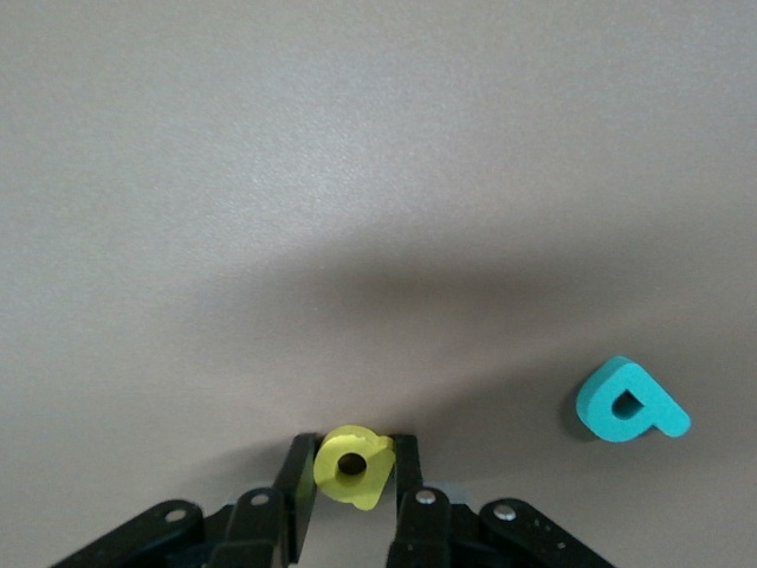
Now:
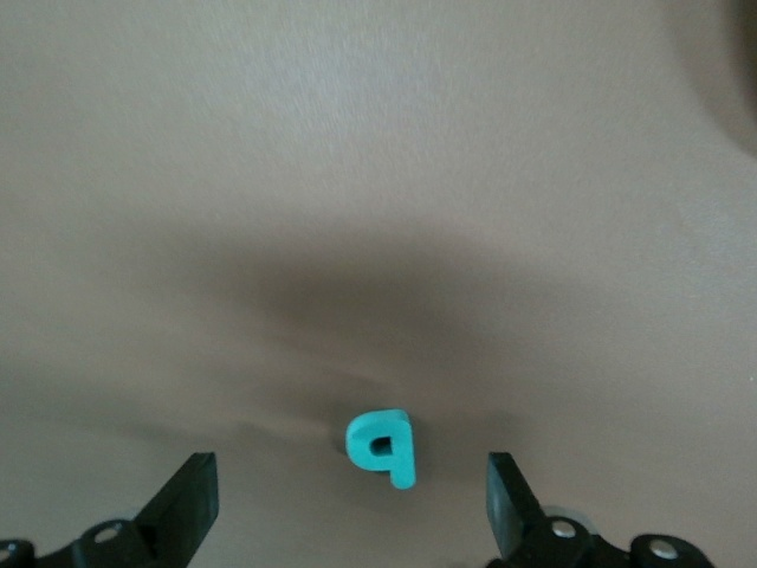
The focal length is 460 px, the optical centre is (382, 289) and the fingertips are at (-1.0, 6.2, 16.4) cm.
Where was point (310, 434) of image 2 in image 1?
[538, 437]
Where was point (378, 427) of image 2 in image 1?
[608, 386]
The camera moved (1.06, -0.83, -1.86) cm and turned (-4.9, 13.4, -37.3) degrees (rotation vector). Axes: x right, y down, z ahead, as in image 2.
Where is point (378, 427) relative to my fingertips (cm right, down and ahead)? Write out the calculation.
Same point in image 1: (608, 386)
Lens distortion: small
With the camera's turn undone = (608, 386) rotated by (4.9, -13.4, 37.3) degrees = (408, 418)
Disparity in x = 408 − 378 = 30 px
Pixels from centre = 408 − 382 = 26 px
Depth = (focal length × move right − pixels from centre × move ahead) ÷ disparity = (460 × 1.06 − 26 × (-1.86)) ÷ 30 = (487.6 − (-48.36)) ÷ 30 = 535.96 ÷ 30 = 17.9 cm
Right of the camera = (x − centre x) × depth ÷ focal length = (378 − 382) × 17.9 ÷ 460 = -0.2 cm
Down from the camera = (y − centre y) × depth ÷ focal length = (427 − 289) × 17.9 ÷ 460 = 5.4 cm
From the fingertips = (right, down, depth) − fingertips = (-0.2, 5.4, 17.9) − (-1.0, 6.2, 16.4) = (0.8, -0.8, 1.5) cm
Between the fingers? no
